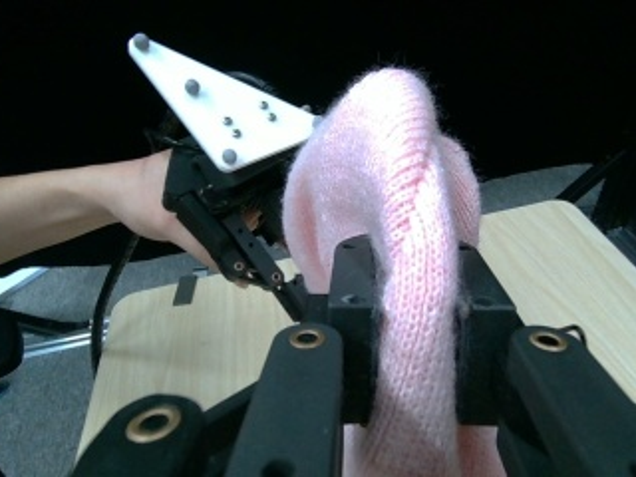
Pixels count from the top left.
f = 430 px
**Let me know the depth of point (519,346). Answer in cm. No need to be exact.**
Estimated at 7 centimetres.

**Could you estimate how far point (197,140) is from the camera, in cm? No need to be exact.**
It's roughly 20 centimetres from the lens.

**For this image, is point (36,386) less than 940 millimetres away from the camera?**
No.

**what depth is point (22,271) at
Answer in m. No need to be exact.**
Approximately 1.57 metres.

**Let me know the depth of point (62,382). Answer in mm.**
Approximately 1289 millimetres.

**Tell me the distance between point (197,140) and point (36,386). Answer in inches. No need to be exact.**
55 inches or so.

